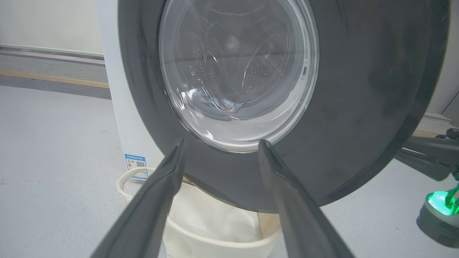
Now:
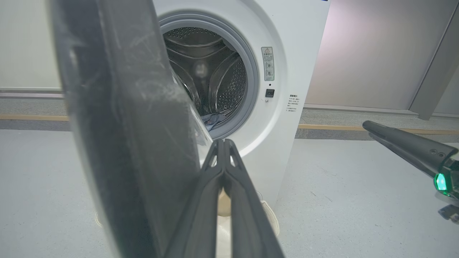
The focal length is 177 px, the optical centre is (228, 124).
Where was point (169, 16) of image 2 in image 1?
out of view
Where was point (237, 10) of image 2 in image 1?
out of view
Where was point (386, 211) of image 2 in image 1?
[408, 215]
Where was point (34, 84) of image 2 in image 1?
[57, 45]
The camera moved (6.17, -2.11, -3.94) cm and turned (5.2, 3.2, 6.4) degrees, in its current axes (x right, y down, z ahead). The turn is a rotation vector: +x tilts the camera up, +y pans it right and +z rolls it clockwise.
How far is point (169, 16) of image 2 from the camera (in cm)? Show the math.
Match in image 1: out of view, so can't triangulate
Estimated depth ≈ 37.8 cm
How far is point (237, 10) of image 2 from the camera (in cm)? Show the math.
Match in image 1: out of view, so can't triangulate
Estimated depth ≈ 37.8 cm
